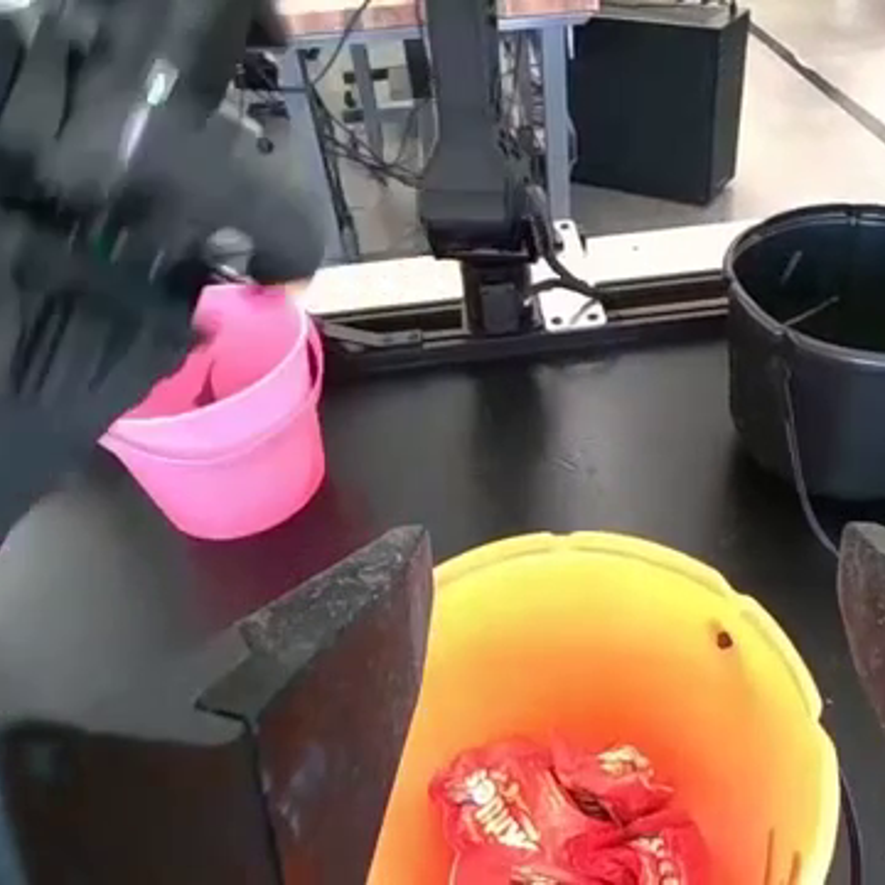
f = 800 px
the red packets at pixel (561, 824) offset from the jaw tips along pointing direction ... 14.8 cm
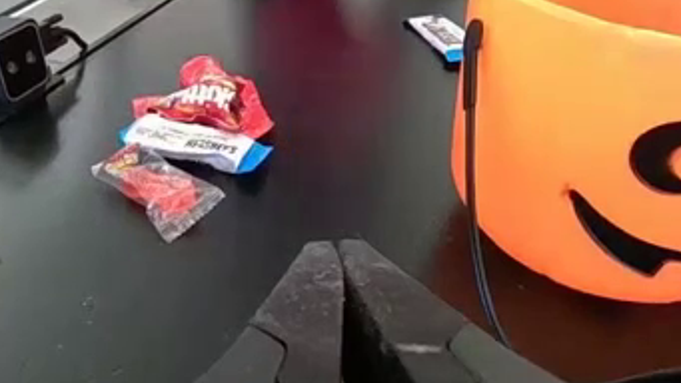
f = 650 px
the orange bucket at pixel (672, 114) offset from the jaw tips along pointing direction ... 11.9 cm
